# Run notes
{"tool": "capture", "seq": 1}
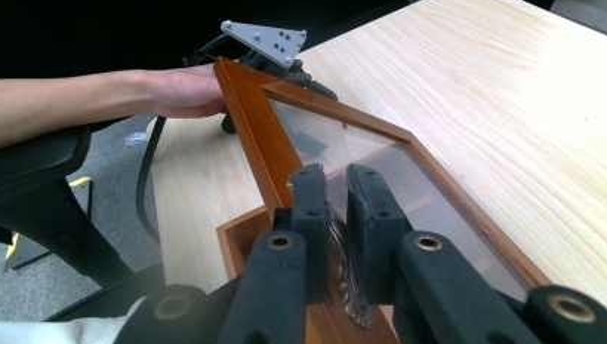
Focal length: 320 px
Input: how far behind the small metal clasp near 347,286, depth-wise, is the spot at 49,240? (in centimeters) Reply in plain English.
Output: The depth gap between the small metal clasp near 347,286 and the farther spot at 49,240 is 33.8 cm.
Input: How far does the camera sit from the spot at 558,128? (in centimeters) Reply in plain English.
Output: The range from the camera to the spot at 558,128 is 33.8 cm.
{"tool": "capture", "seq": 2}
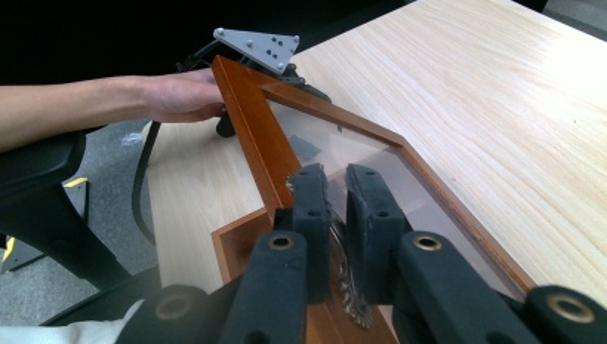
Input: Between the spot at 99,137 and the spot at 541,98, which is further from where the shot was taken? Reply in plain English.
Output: Of the spot at 541,98 and the spot at 99,137, the one with the larger depth is the spot at 99,137.
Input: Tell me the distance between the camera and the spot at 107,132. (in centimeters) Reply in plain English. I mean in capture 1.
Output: The scene depth at the spot at 107,132 is 165.9 cm.
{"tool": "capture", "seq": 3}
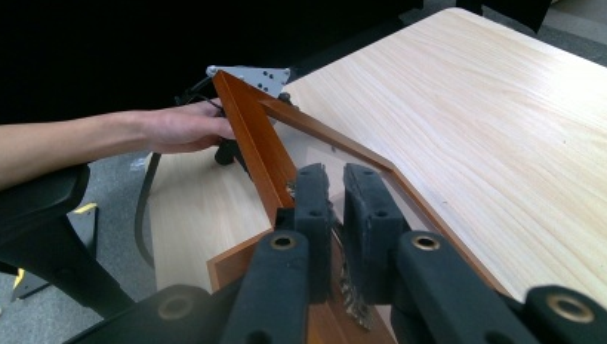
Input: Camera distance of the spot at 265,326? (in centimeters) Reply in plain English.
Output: The estimated depth of the spot at 265,326 from the camera is 5.0 cm.
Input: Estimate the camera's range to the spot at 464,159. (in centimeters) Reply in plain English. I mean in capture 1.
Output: The spot at 464,159 lies at roughly 34.1 cm from the camera.
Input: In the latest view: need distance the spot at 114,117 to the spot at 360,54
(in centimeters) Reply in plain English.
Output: The direct distance between the spot at 114,117 and the spot at 360,54 works out to 39.0 cm.
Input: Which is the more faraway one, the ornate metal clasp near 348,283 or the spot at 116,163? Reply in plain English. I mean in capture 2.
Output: Between the ornate metal clasp near 348,283 and the spot at 116,163, the more distant from the lens is the spot at 116,163.
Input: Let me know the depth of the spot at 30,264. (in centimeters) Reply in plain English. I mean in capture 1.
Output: Along the camera's viewing axis, the spot at 30,264 is 123.0 cm out.
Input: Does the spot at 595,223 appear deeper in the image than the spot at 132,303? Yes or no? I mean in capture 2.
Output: No
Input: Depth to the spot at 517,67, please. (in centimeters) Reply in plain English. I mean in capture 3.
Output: The spot at 517,67 lies at roughly 43.6 cm from the camera.
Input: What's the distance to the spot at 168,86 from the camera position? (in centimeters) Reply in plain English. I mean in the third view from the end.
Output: The spot at 168,86 sits 34.5 cm from the camera.
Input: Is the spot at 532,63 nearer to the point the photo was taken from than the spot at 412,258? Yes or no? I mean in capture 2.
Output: No
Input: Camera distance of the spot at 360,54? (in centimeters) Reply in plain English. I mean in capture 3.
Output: From the look of it, the spot at 360,54 is 55.1 cm from the camera.
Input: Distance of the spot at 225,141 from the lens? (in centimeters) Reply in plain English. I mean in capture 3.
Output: Seen from the camera, the spot at 225,141 lies at a depth of 42.0 cm.
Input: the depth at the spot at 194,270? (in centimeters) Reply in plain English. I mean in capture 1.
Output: The spot at 194,270 lies at roughly 33.1 cm from the camera.
